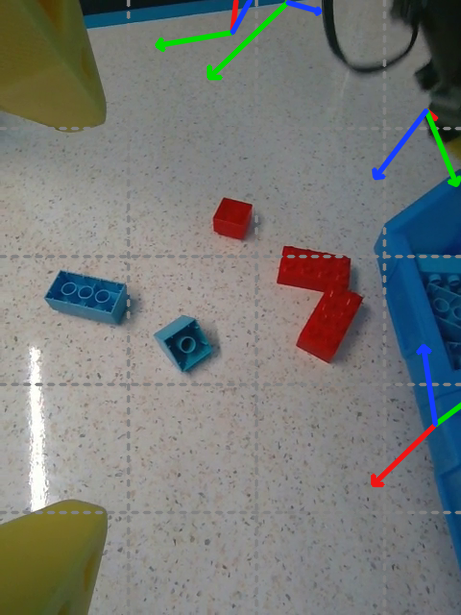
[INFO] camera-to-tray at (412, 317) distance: 28.1cm
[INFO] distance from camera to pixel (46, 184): 42.6cm
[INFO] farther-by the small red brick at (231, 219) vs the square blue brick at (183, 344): 5.5cm
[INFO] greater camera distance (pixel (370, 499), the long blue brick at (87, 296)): the long blue brick at (87, 296)
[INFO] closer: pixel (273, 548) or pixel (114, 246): pixel (273, 548)
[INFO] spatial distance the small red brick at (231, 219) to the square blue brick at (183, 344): 13.4cm
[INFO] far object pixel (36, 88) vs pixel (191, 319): pixel (191, 319)
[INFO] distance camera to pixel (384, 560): 24.3cm
